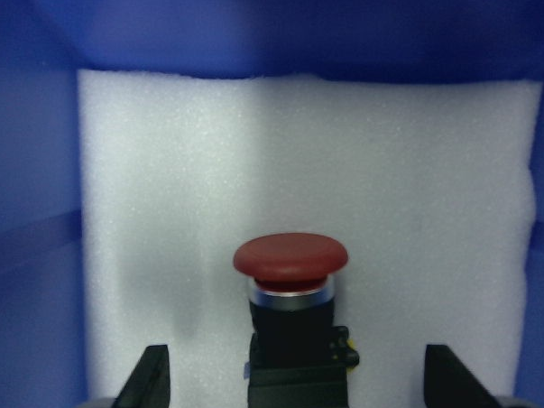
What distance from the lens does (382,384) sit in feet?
0.56

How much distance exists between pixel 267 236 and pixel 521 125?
0.10 meters

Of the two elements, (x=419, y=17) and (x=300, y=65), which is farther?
(x=300, y=65)

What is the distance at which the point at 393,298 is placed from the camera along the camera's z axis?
16.5cm

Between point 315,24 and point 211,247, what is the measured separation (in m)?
0.09

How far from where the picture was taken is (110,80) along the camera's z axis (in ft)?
0.51

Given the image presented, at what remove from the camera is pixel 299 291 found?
13.2 cm

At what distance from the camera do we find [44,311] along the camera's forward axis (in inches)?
5.50

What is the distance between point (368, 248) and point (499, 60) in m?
0.08

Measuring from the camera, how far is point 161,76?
156 mm

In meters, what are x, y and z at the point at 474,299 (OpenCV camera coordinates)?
(0.079, 0.037, 0.164)

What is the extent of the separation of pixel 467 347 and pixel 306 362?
72 mm

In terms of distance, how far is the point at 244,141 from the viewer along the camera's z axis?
0.16 m

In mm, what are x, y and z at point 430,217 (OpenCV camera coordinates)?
(61, 5, 161)

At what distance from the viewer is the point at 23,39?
4.82 inches

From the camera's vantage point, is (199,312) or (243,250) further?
(199,312)

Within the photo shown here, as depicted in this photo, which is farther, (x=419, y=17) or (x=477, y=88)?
(x=477, y=88)

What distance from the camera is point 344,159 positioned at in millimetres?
159

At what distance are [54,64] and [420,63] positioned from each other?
12.6 cm

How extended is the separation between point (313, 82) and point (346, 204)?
48 millimetres

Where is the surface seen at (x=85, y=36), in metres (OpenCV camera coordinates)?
(-0.062, -0.056, 0.139)
